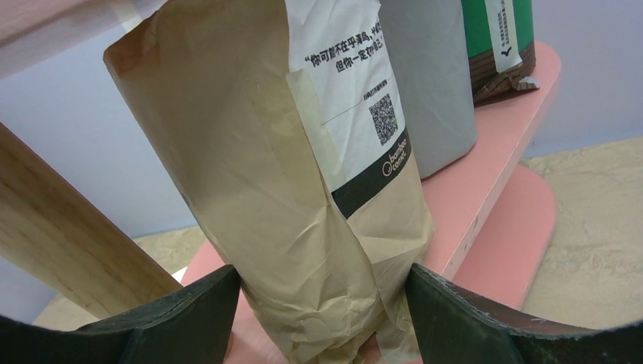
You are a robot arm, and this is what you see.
Relative to the hand, does the green-wrapped roll fall on the left or right?
right
How far forward, along the gripper's axis, is the green-wrapped roll from the tips of the jaws?
6.1 in
